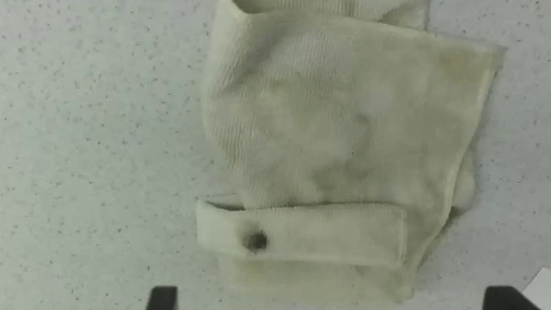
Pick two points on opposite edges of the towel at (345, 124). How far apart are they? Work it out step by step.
True size ≈ 15.6 cm
Edge pixels: (202, 117), (477, 132)
Apparent size = √((477 - 202)² + (132 - 117)²) = 275 px
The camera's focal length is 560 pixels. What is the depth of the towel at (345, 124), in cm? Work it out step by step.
Distance = focal length × true size / apparent size = 560 × 15.6 / 275 = 31.8 cm
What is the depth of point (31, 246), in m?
0.366
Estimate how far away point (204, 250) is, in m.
0.371
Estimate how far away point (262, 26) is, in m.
0.295
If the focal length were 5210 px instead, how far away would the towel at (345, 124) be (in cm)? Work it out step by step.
Distance = focal length × true size / apparent size = 5210 × 15.6 / 275 = 295.5 cm
